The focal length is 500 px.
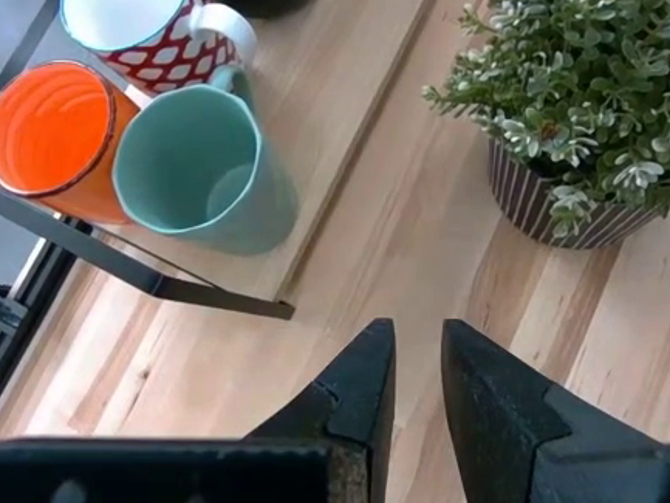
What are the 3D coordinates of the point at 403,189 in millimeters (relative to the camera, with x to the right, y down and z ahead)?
(55, -50, 400)

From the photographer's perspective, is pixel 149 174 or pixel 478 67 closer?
pixel 478 67

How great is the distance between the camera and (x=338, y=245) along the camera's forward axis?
15.86 inches

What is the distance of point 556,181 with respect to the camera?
23.9 centimetres

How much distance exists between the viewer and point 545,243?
36.2cm

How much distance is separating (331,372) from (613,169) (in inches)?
7.05

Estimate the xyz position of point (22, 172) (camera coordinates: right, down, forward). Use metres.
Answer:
(-0.182, -0.046, 0.308)

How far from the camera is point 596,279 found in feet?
1.143

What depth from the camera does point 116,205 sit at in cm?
32.1

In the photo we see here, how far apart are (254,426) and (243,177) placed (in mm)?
188

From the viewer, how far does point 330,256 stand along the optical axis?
15.84 inches

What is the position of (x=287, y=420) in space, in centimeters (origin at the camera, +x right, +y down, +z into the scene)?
(-0.6, 2.1, 6.4)

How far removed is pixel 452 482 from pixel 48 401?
0.333 m

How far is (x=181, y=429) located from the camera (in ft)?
1.309

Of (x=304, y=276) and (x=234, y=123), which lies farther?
(x=304, y=276)

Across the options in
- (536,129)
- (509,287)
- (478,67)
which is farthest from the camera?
(509,287)

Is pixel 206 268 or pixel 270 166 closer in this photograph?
pixel 270 166

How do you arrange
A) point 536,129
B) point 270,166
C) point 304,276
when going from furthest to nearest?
point 304,276 → point 270,166 → point 536,129

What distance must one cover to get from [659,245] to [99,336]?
447mm

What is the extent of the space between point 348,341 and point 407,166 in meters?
0.147

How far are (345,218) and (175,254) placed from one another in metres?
0.133

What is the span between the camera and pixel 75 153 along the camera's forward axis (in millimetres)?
320

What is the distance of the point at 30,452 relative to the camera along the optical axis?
0.118ft
